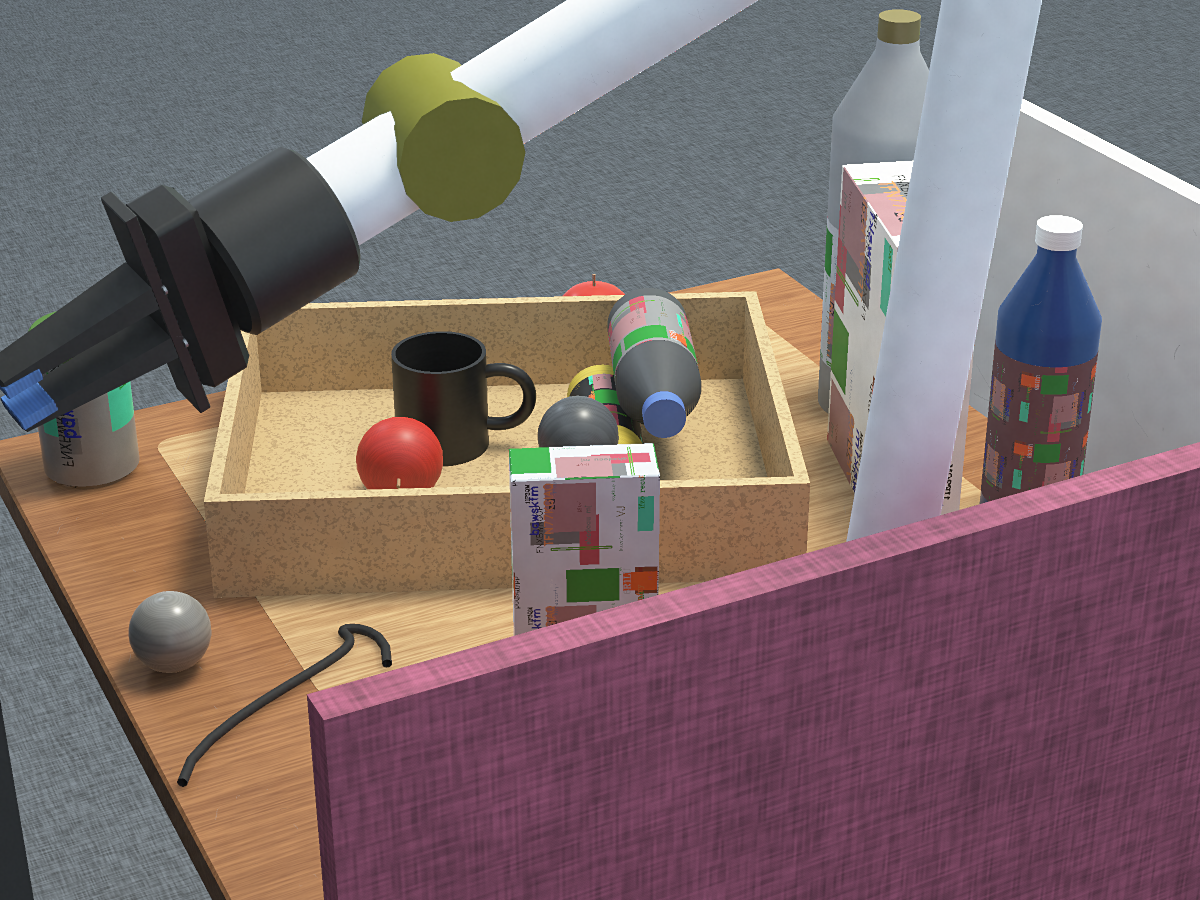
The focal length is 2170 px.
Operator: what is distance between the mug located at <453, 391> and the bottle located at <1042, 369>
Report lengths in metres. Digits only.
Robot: 0.42
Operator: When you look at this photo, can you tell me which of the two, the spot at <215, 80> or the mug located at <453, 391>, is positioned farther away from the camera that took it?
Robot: spot at <215, 80>
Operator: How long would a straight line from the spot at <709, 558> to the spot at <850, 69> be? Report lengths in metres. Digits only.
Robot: 3.39
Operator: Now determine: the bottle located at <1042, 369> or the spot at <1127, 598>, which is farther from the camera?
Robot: bottle located at <1042, 369>
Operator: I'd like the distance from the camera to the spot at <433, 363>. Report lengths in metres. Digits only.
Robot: 1.64
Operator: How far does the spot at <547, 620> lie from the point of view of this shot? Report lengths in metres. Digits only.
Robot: 1.27
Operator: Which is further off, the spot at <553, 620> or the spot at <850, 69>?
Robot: spot at <850, 69>
